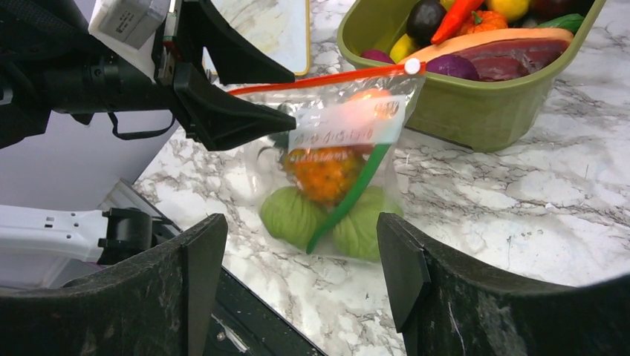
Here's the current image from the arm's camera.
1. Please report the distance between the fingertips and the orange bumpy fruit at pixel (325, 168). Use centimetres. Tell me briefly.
22.0 cm in a straight line.
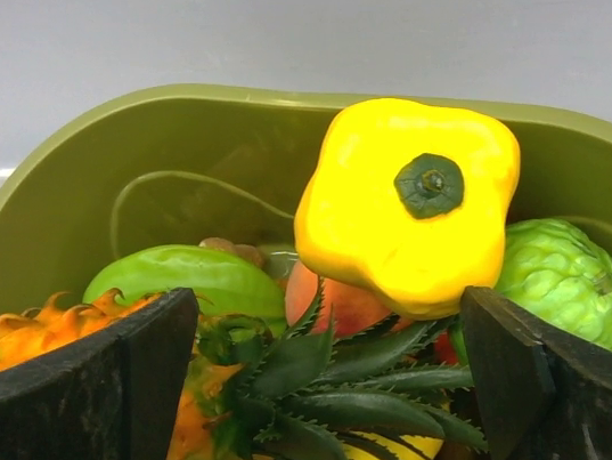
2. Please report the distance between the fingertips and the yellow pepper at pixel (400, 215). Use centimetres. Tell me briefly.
3.3 cm in a straight line.
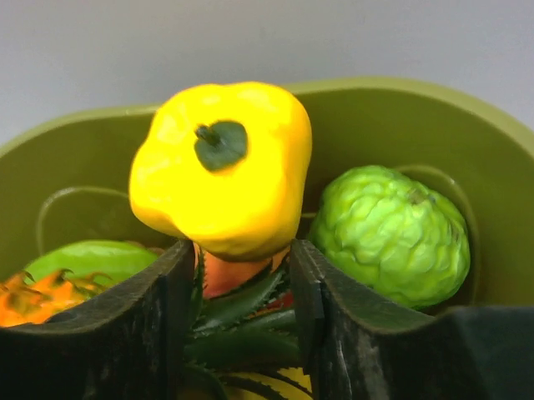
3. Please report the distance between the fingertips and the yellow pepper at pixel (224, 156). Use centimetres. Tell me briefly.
4.4 cm in a straight line.
